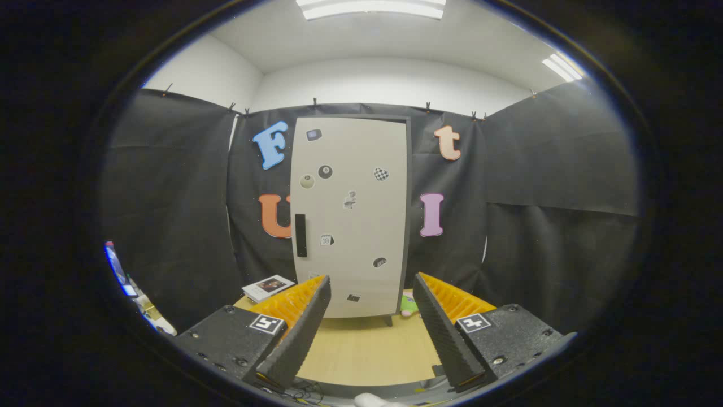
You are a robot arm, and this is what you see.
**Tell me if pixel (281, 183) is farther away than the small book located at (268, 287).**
yes

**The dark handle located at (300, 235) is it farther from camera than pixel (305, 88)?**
no

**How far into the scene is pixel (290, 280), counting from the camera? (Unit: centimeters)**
Looks like 101.7cm.

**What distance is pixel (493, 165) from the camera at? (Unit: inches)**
40.8in from the camera.

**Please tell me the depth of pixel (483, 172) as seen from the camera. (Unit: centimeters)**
I'd estimate 112.3cm.

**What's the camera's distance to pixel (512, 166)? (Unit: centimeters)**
Pixel (512, 166) sits about 86.7cm away.

